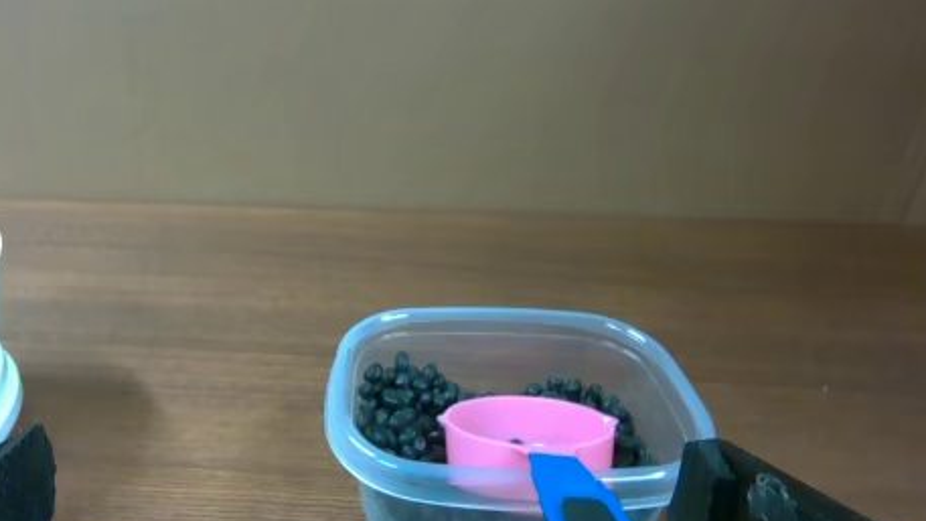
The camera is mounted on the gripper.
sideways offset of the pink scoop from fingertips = Right 0.06 m.
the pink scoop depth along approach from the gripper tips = 0.18 m.
